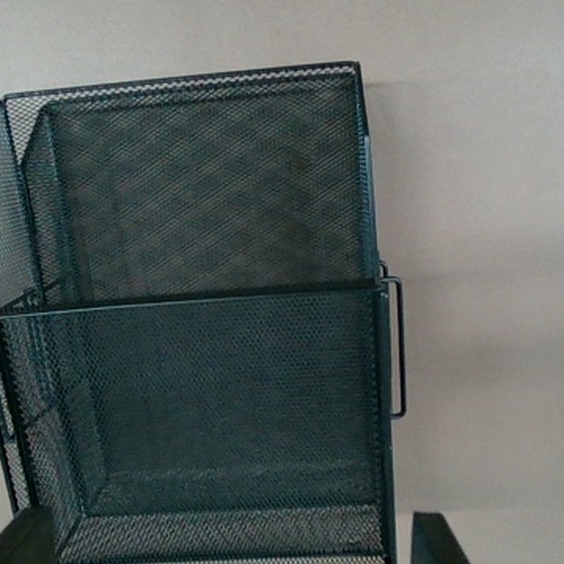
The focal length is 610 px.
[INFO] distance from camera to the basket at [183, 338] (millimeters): 512
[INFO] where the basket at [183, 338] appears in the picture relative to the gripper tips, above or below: above
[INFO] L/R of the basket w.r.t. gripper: left
